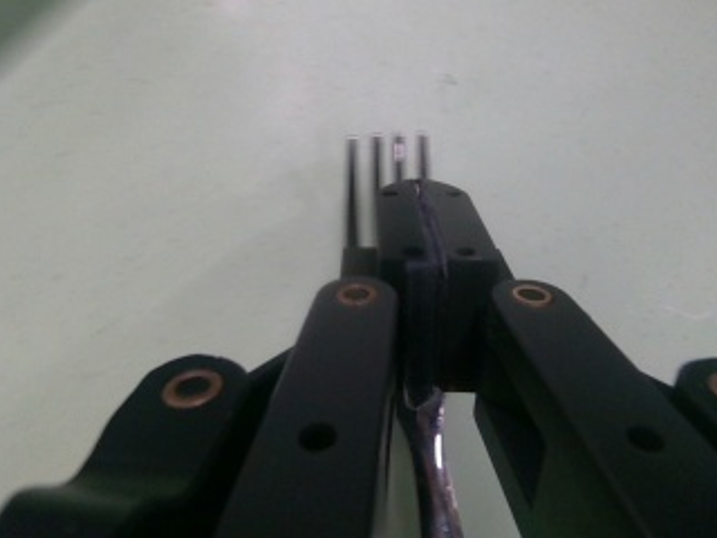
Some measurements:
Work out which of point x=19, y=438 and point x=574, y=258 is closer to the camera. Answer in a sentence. Between point x=19, y=438 and point x=574, y=258, the one more in the foreground is point x=19, y=438.
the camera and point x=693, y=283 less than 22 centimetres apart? Yes
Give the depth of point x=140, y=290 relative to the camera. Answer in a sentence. The camera sees point x=140, y=290 at a depth of 11.2 centimetres.
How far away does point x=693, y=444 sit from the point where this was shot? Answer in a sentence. The depth of point x=693, y=444 is 5.1 centimetres.
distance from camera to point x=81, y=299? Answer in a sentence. Relative to the camera, point x=81, y=299 sits at a depth of 11.0 centimetres.
